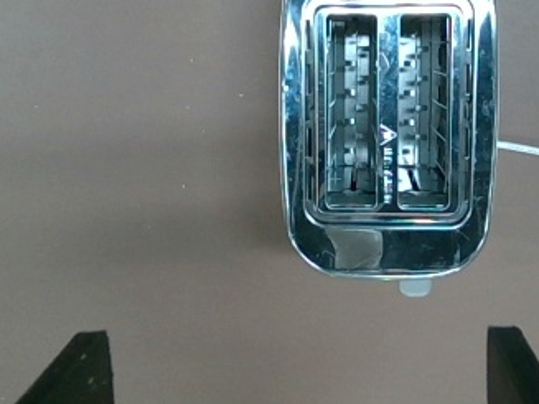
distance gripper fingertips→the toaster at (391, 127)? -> Roughly 29.8cm
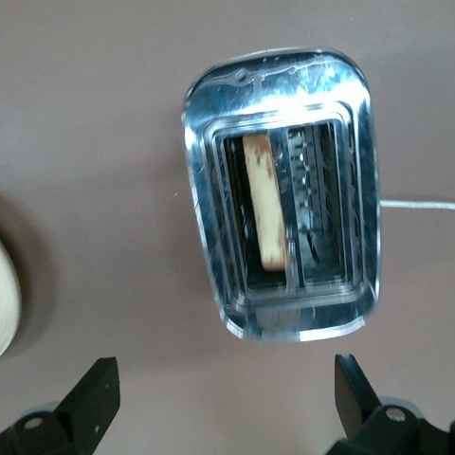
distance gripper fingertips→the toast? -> Roughly 15.6cm
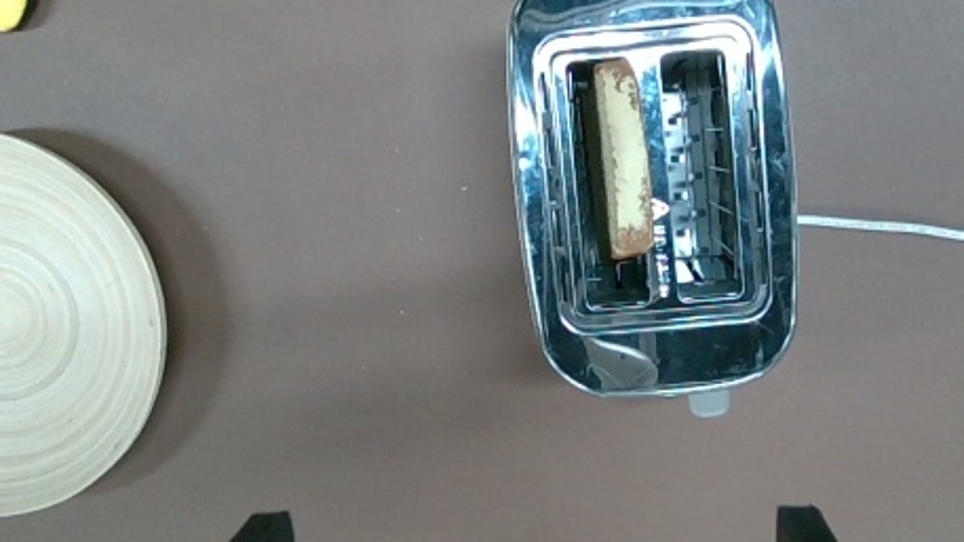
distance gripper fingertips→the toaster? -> Roughly 31.2cm
